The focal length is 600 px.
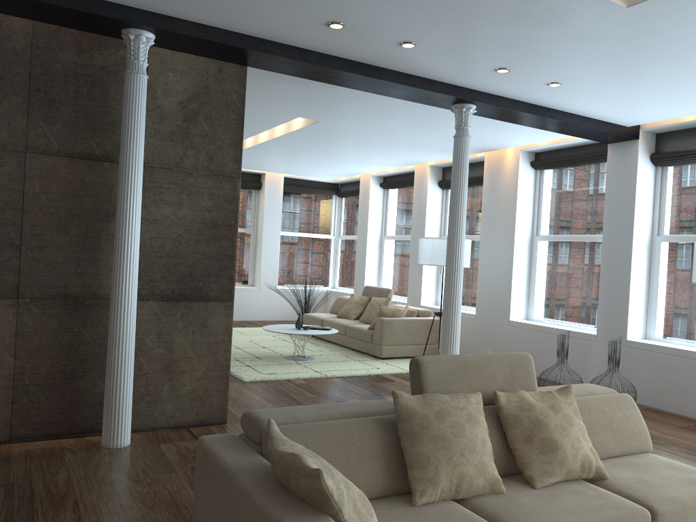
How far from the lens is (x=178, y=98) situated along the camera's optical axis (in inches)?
182

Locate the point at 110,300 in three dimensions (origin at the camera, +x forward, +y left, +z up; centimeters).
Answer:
(423, 167, -28)

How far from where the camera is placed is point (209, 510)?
2.45 metres

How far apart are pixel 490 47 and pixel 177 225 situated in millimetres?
2686

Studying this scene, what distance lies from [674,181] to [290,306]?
308 inches

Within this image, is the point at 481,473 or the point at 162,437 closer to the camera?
the point at 481,473

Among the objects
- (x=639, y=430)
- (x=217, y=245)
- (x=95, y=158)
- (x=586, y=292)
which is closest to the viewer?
(x=639, y=430)

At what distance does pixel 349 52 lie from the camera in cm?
467

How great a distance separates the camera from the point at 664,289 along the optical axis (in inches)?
262

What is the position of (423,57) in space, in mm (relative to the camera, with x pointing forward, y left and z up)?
(4686, -584, 1582)

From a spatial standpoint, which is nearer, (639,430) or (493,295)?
(639,430)

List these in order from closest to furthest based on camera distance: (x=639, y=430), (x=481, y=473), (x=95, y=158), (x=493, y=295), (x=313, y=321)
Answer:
(x=481, y=473), (x=639, y=430), (x=95, y=158), (x=493, y=295), (x=313, y=321)

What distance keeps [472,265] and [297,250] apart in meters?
4.65

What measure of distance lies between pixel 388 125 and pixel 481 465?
5119mm

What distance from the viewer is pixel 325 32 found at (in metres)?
4.29

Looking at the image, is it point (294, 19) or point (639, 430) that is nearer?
point (639, 430)

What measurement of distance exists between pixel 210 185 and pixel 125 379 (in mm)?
1593

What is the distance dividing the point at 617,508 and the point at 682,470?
0.80m

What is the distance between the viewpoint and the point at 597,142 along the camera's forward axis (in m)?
7.42

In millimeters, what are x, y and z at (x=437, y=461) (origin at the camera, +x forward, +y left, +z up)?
(2599, -385, -863)

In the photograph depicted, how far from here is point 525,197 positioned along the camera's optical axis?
27.2 feet

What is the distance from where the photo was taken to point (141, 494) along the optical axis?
3426mm

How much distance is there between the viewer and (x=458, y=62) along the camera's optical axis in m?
4.76
